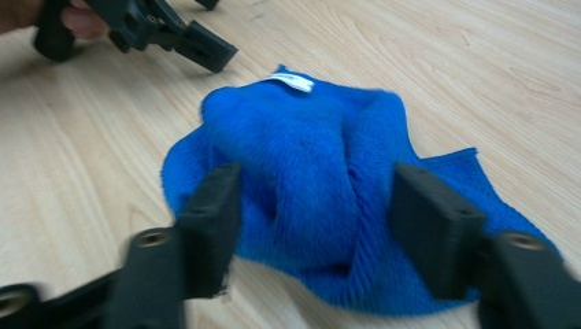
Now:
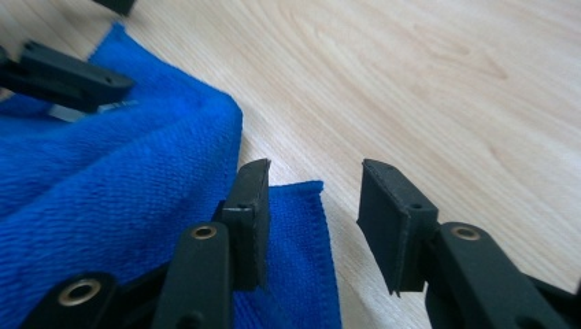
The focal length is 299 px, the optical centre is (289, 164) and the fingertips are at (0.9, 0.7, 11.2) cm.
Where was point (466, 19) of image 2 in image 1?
[553, 65]
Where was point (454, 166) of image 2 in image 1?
[564, 172]
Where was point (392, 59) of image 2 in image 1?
[498, 92]
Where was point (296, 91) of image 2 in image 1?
[427, 111]
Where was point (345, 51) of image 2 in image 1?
[460, 84]
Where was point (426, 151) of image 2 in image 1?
[539, 160]
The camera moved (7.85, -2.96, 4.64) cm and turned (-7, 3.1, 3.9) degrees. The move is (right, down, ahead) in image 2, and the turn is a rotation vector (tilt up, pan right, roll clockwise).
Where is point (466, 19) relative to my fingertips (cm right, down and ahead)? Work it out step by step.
In image 1: (553, 65)
Lens distortion: small
Corrected for the turn = (553, 65) rotated by (7, -3.1, -3.9) degrees = (530, 10)
Parallax in x = 530 - 466 = 64 px
Pixels from centre = 530 - 289 = 241 px
Depth = (focal length * move right - pixels from centre * move ahead) / parallax = (299 * 7.85 - 241 * 4.64) / 64 = (2347.15 - 1118.24) / 64 = 1228.91 / 64 = 19.2 cm
Right of the camera: about 11.5 cm
Down from the camera: about -9.4 cm
Offset = (right, down, depth) - fingertips = (11.5, -9.4, 19.2) - (0.9, 0.7, 11.2) = (10.6, -10.1, 8.0) cm
Between the fingers? no
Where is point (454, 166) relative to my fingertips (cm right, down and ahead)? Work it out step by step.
In image 1: (564, 172)
Lens distortion: small
Corrected for the turn = (564, 172) rotated by (7, -3.1, -3.9) degrees = (536, 118)
Parallax in x = 536 - 454 = 82 px
Pixels from centre = 536 - 289 = 247 px
Depth = (focal length * move right - pixels from centre * move ahead) / parallax = (299 * 7.85 - 247 * 4.64) / 82 = (2347.15 - 1146.08) / 82 = 1201.07 / 82 = 14.6 cm
Right of the camera = (x - centre x) * depth / focal length = (454 - 289) * 14.6 / 299 = 8.1 cm
Down from the camera = (y - centre y) * depth / focal length = (166 - 164) * 14.6 / 299 = 0.1 cm
Offset = (right, down, depth) - fingertips = (8.1, 0.1, 14.6) - (0.9, 0.7, 11.2) = (7.2, -0.6, 3.4) cm
Between the fingers? no
